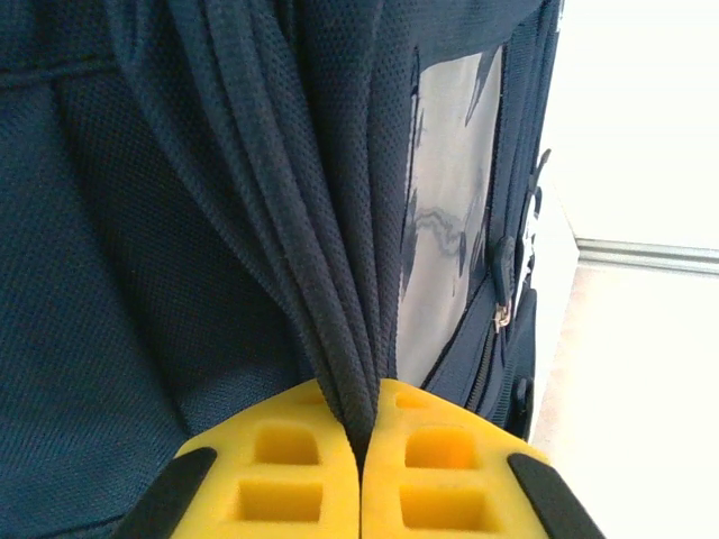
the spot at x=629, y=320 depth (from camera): 657 mm
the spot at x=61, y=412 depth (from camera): 78 mm
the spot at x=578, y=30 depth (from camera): 395 mm
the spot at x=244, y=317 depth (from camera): 98 mm
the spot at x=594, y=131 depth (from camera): 503 mm
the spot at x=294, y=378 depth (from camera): 109 mm
